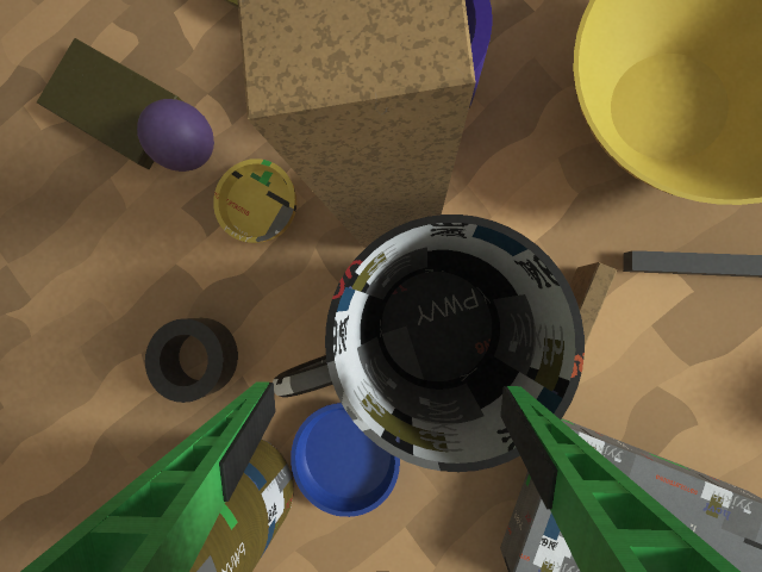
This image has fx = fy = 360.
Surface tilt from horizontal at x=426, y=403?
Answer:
85°
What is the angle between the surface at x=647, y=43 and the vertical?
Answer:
47°
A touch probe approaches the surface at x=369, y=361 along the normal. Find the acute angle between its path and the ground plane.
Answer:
5°
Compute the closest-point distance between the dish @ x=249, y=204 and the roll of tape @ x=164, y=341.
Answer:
0.056 m
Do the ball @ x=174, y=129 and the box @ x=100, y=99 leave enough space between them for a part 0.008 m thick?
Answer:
no
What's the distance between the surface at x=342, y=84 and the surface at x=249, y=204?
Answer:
0.192 m
